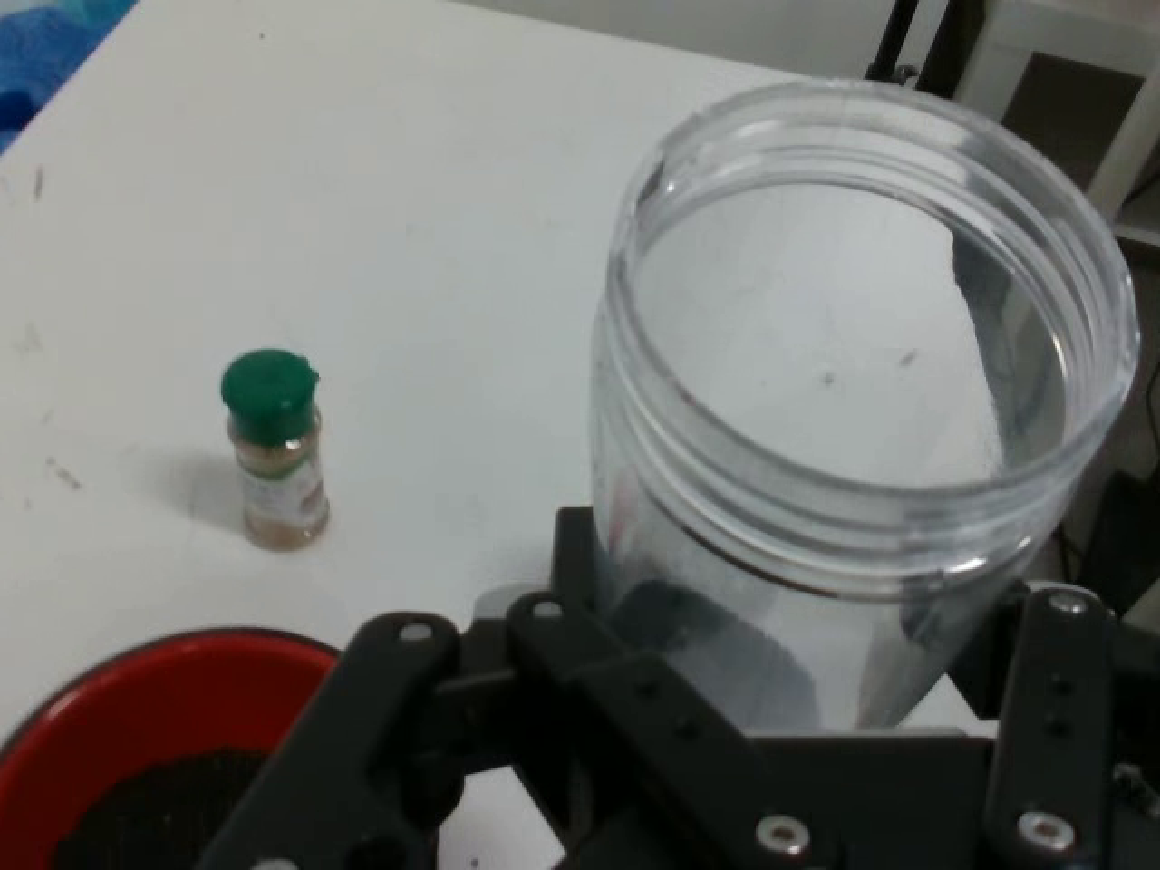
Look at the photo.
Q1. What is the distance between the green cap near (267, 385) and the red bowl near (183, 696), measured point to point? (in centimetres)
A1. 12.4

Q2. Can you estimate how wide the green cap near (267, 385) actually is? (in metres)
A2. 0.035

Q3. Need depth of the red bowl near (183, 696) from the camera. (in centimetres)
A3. 42.1

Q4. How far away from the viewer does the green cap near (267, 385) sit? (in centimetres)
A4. 44.3

